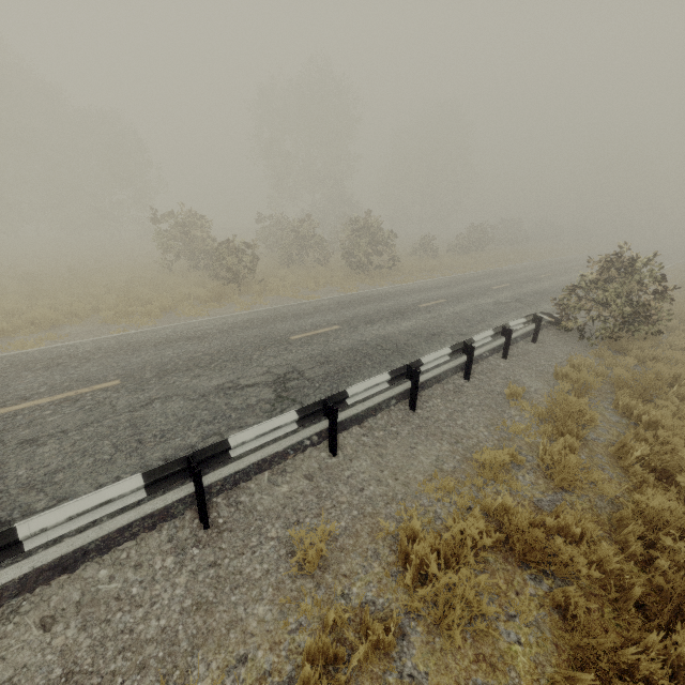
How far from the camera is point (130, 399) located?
628cm

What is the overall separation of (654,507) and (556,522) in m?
1.39

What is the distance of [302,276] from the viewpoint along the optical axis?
61.1 ft

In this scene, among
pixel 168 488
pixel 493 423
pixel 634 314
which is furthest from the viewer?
pixel 634 314

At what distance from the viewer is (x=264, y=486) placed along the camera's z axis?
4715mm

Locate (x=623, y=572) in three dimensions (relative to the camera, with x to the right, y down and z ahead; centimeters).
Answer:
(294, 241, 359)

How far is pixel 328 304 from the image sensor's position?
13297mm

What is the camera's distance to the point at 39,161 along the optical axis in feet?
100

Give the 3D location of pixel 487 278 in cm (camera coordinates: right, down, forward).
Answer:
(820, -360, 1936)

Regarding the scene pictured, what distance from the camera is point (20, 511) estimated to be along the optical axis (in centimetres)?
402

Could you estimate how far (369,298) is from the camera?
14.4 meters

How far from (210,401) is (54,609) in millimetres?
3413

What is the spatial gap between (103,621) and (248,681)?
1.51 m

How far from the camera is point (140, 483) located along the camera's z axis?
366cm

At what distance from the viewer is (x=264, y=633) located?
311 centimetres

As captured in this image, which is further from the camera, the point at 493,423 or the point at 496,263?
the point at 496,263

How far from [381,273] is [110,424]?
17826 mm

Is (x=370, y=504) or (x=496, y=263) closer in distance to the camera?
(x=370, y=504)

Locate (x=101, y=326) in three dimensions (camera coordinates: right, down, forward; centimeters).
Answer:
(-767, -49, 1088)

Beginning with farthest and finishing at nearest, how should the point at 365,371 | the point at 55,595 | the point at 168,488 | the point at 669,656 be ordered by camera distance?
the point at 365,371
the point at 168,488
the point at 55,595
the point at 669,656

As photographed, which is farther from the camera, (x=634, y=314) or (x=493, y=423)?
(x=634, y=314)

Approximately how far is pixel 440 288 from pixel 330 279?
5.74m
